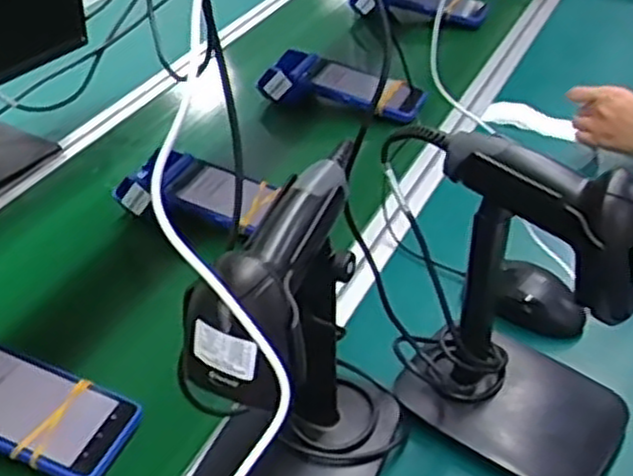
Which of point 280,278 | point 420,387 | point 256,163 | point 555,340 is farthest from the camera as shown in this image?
point 256,163

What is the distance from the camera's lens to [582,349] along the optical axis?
0.67 metres

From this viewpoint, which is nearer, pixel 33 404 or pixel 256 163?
pixel 33 404

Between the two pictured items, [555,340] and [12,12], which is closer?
[555,340]

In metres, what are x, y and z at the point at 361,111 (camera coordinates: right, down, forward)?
(0.060, -0.170, 1.036)

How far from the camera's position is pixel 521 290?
0.69 meters

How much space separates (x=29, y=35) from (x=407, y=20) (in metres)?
0.69

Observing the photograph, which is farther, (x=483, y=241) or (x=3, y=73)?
(x=3, y=73)

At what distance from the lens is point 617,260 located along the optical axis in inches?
18.23

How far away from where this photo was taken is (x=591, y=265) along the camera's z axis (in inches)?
18.39

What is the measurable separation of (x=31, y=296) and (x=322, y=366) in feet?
1.97

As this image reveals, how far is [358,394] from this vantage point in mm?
613

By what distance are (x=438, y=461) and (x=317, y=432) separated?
0.10 meters

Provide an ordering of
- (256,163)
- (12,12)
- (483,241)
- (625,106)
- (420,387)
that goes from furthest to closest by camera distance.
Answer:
1. (256,163)
2. (12,12)
3. (625,106)
4. (420,387)
5. (483,241)

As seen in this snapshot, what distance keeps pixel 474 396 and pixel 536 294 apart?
132mm

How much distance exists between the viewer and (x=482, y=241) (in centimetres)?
54.5

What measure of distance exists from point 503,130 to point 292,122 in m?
0.29

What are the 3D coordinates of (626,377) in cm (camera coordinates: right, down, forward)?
(26.0, 11.7, 64.3)

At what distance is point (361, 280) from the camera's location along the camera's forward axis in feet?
2.00

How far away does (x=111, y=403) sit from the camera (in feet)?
2.04

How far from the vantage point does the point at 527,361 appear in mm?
650

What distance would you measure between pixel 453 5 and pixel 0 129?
80.7 cm

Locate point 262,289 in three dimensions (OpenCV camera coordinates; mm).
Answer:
(-29, 28, 410)
